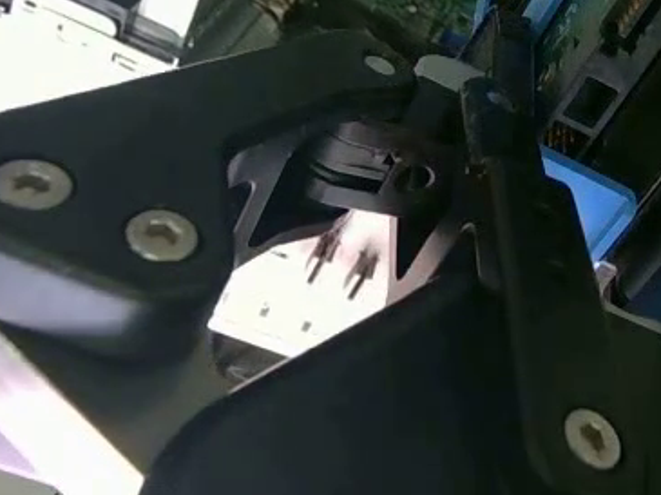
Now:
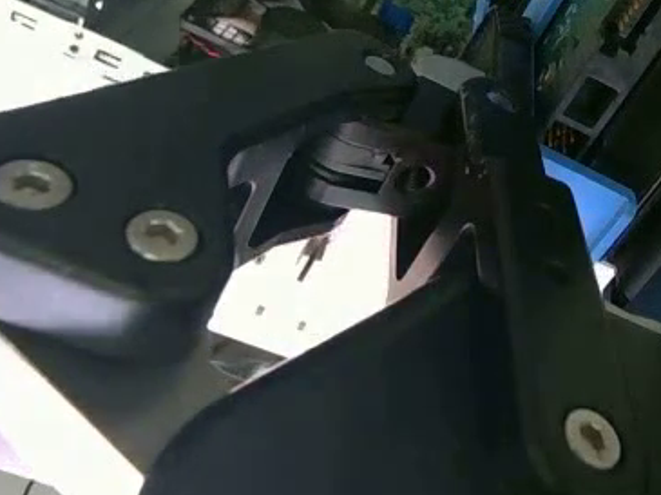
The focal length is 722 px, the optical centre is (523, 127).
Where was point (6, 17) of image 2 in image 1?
[107, 58]
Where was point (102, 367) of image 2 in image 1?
on the gripper
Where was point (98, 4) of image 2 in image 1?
[190, 44]
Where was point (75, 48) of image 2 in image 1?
hidden
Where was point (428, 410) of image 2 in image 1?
on the gripper
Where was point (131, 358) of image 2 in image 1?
on the gripper
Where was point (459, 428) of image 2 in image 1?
on the gripper
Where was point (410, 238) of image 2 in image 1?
on the gripper
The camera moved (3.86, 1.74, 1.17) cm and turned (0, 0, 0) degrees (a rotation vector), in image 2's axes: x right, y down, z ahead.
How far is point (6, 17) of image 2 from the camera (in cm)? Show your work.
Same point in image 1: (107, 58)
Lens distortion: too large to triangulate
Estimated depth ≈ 31.5 cm
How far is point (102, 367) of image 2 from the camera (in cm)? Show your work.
Same point in image 1: it moves with the camera, so can't triangulate
Estimated depth ≈ 6.3 cm
